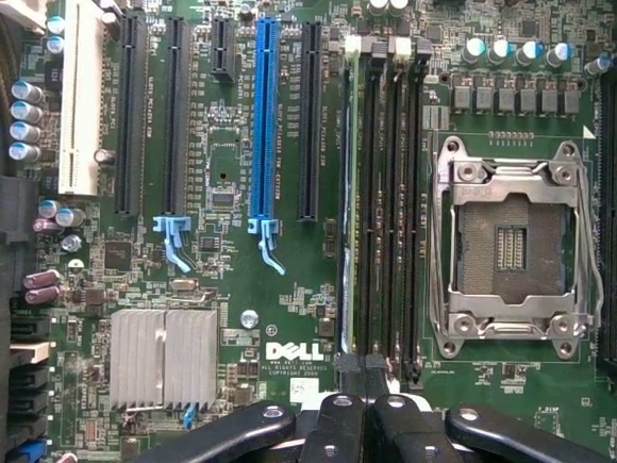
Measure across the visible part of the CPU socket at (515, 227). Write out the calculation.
Actual size ≈ 8.5 cm
Endpoints: (514, 339), (516, 159)
Apparent size = √((516 − 514)² + (339 − 159)²) = 180 px
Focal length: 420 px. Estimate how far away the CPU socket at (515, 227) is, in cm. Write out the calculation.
Distance = focal length × actual size ÷ apparent size = 420 × 8.5 ÷ 180 = 19.8 cm
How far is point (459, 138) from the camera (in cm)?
20.0
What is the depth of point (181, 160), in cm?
19.2
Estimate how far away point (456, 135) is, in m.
0.20
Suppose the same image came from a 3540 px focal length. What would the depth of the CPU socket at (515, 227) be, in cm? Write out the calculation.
Distance = focal length × actual size ÷ apparent size = 3540 × 8.5 ÷ 180 = 167.2 cm
